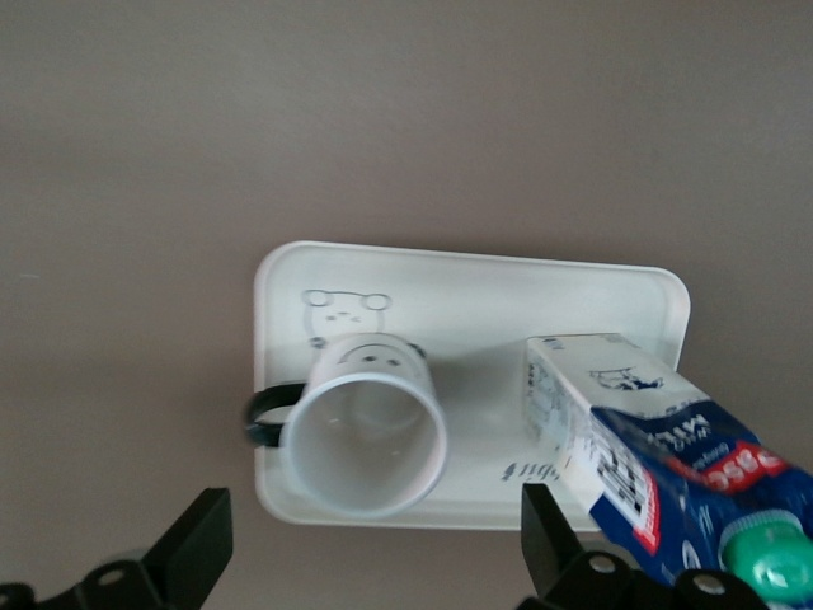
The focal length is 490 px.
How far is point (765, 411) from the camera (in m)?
0.390
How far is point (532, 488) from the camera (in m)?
0.141
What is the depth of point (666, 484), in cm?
21.4
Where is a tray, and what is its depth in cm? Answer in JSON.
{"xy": [483, 286], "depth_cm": 34.9}
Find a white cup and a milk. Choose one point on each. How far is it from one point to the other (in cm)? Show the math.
White cup: pixel (365, 426), depth ≈ 37.1 cm
Milk: pixel (661, 445), depth ≈ 23.4 cm
Difference across the image ≈ 15.6 cm
Depth difference = 37.1 − 23.4 = 13.7 cm
Total distance = √(difference across the image² + depth difference²) = √(15.6² + 13.7²) = 20.8 cm
